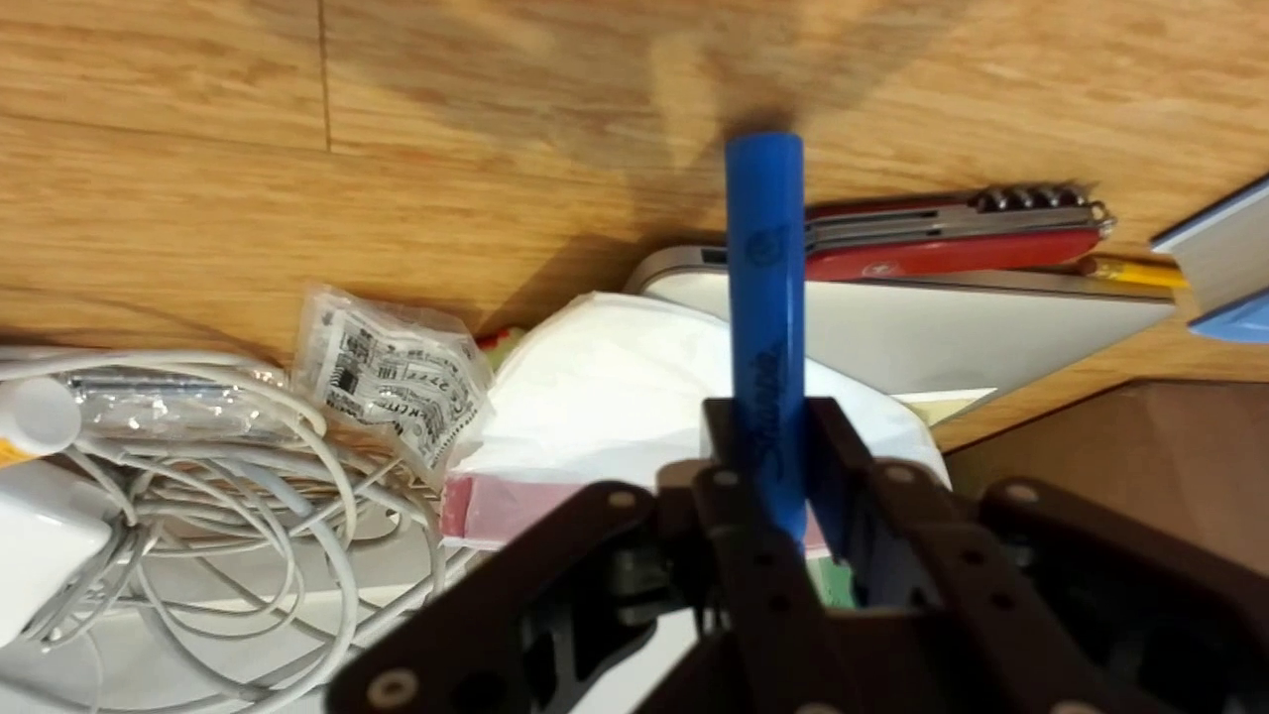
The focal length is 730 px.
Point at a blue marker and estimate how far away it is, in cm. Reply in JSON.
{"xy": [765, 287], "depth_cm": 15.6}
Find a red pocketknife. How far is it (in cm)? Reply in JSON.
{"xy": [957, 256], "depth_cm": 20.1}
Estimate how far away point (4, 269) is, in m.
0.182
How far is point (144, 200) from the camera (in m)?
0.164
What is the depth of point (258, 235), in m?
0.181
